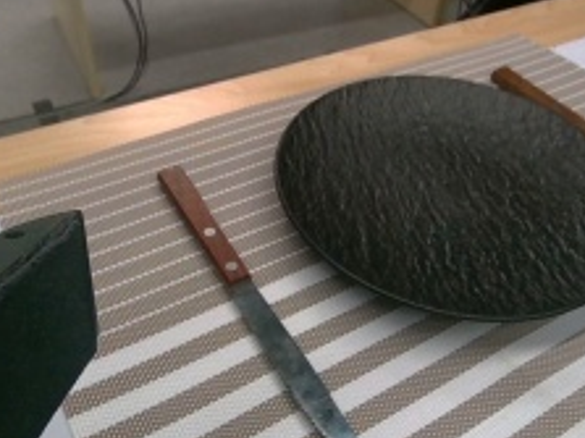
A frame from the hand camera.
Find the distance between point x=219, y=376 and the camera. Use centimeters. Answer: About 25.8 centimeters.
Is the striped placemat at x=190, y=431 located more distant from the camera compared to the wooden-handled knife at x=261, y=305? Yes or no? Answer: No
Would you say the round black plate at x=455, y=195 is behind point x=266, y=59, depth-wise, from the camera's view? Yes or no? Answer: No
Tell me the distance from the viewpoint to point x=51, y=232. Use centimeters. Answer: Close to 8.1 centimeters.
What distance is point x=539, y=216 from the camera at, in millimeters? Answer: Depth: 327 millimeters.
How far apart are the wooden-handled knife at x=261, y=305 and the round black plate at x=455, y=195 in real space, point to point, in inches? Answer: 5.5 inches or so.
